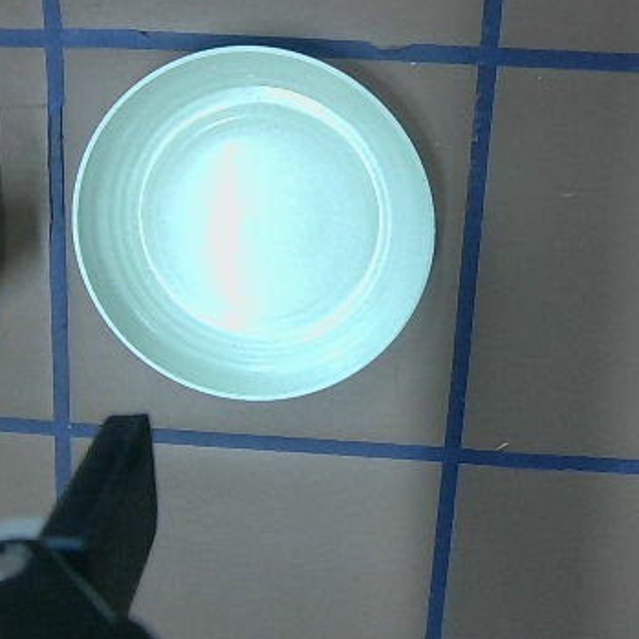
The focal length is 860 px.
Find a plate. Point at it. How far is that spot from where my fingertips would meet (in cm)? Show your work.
Where the fingertips would meet: at (409, 428), depth ≈ 15.9 cm
Plate: at (255, 218), depth ≈ 48.4 cm
Ahead = object depth − fingertip depth = 48.4 − 15.9 = 32.5 cm
Right of the fingertips ≈ -6.4 cm
Down from the fingertips ≈ -4.0 cm
Total distance = √(ahead² + right² + down²) = √(32.5² + (-6.4)² + (-4.0)²) = 33.4 cm
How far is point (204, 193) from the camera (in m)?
0.481
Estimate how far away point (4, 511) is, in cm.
54.3
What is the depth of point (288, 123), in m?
0.469
